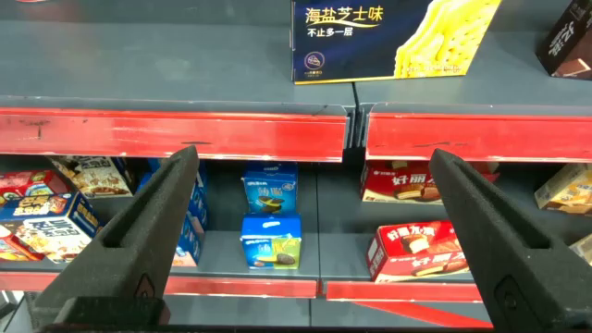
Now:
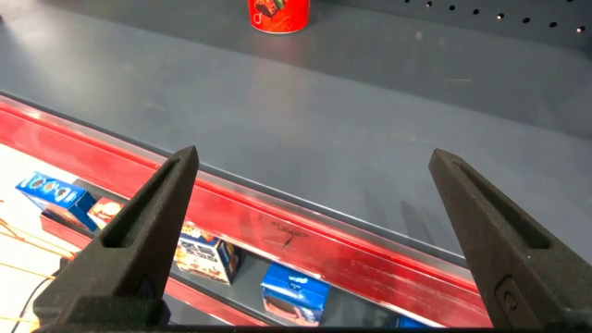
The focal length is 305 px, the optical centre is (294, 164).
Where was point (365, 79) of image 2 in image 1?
[122, 26]
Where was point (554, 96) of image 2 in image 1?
[249, 13]
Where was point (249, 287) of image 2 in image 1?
hidden
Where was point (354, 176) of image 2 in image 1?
[101, 78]
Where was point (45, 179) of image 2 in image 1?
out of view
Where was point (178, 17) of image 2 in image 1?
out of view
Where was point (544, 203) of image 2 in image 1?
[220, 65]
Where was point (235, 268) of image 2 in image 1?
hidden
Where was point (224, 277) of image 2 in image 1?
hidden
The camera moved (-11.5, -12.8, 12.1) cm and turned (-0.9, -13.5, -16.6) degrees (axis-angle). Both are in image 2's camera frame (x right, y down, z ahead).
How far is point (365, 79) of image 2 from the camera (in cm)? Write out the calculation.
Match in image 1: (122, 26)
Lens distortion: small
Without the rotation = (122, 26) rotated by (0.9, 13.5, 16.6) degrees = (247, 1)
Shift in x = 247 - 365 = -118 px
Pixels from centre = 247 - 294 = -47 px
Depth = (focal length * move right - pixels from centre * move ahead) / shift = (305 * (-11.5) - (-47) * 12.1) / (-118) = (-3507.5 - (-568.7)) / (-118) = -2938.8 / (-118) = 24.9 cm
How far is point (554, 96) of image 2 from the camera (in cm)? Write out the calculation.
Match in image 1: (249, 13)
Lens distortion: small
Without the rotation = (249, 13) rotated by (0.9, 13.5, 16.6) degrees = (367, 9)
Shift in x = 367 - 554 = -187 px
Pixels from centre = 367 - 294 = 73 px
Depth = (focal length * move right - pixels from centre * move ahead) / shift = (305 * (-11.5) - 73 * 12.1) / (-187) = (-3507.5 - 883.3) / (-187) = -4390.8 / (-187) = 23.5 cm
